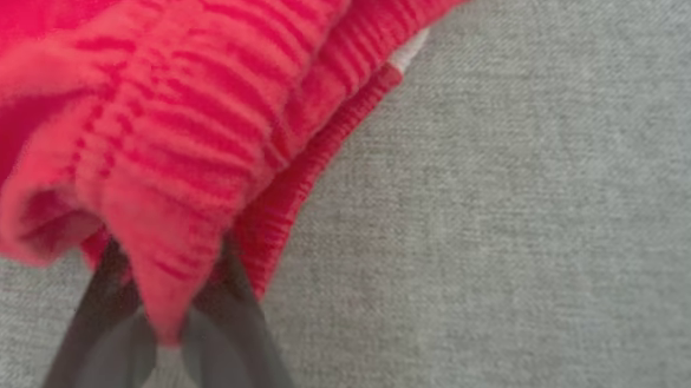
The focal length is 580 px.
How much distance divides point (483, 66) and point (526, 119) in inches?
0.55

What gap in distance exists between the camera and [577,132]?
127 millimetres

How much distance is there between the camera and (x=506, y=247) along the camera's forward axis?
0.12 meters

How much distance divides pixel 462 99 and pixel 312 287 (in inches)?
1.95

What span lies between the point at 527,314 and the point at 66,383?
0.265 feet

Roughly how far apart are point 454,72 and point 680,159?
43mm

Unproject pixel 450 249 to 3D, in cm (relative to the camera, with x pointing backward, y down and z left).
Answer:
(-11.6, 1.0, -1.8)

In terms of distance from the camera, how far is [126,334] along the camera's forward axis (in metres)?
0.07

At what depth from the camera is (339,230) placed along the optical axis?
11.5 cm

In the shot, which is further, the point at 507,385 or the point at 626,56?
the point at 626,56

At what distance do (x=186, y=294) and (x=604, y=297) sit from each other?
0.08 meters

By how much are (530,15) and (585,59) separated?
0.047ft

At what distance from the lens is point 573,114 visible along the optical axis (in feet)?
0.42

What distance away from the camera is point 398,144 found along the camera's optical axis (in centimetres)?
12.2

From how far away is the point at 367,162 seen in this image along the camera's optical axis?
12.0 cm

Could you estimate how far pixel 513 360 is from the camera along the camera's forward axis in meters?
0.11

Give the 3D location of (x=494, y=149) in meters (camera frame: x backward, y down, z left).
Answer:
(-0.124, -0.009, -0.028)

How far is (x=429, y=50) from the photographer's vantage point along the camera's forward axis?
13.1cm

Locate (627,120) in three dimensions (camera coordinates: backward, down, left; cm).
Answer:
(-12.9, -1.5, -5.3)
